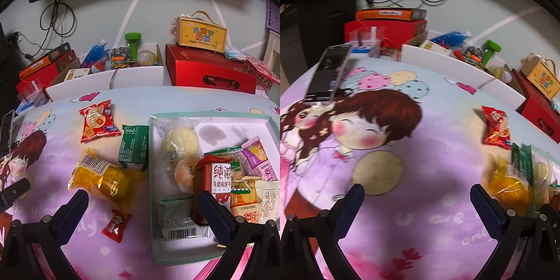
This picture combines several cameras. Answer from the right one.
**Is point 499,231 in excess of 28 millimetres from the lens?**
Yep

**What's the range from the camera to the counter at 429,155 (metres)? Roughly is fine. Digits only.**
0.19

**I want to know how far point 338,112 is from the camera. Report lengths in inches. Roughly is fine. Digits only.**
8

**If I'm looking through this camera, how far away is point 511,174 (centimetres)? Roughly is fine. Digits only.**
15

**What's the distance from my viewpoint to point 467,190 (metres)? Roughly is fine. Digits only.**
0.18

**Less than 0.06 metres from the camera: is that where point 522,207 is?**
Nope

